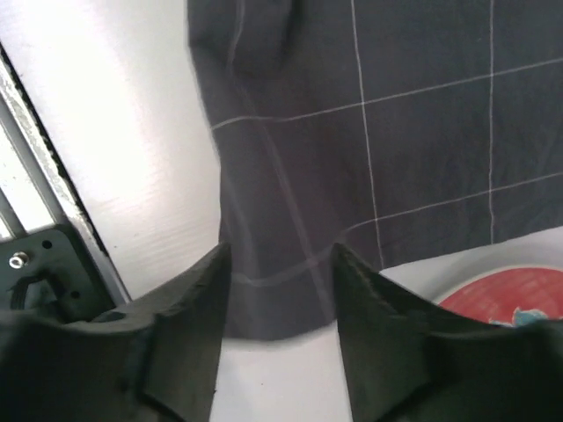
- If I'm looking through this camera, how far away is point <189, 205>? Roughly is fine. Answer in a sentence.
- From where the picture was taken, point <189, 205> is about 24 centimeters away.
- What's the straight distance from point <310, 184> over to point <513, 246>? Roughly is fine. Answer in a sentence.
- Point <513, 246> lies at a distance from point <310, 184> of about 19 centimeters.
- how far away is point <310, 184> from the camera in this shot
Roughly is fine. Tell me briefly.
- The camera's distance to point <310, 184> comes out to 24 centimeters.
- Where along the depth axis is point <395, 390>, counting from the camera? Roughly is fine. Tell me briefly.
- The camera is separated from point <395, 390> by 6 centimeters.
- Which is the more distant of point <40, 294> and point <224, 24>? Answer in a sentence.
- Between point <40, 294> and point <224, 24>, the more distant from the lens is point <40, 294>.
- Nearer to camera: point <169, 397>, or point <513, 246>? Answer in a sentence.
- When point <169, 397> and point <513, 246> are compared by distance to the camera, the closer is point <169, 397>.
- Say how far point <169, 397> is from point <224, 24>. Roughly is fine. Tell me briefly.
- As the crow flies, point <169, 397> to point <224, 24> is 21 centimeters.
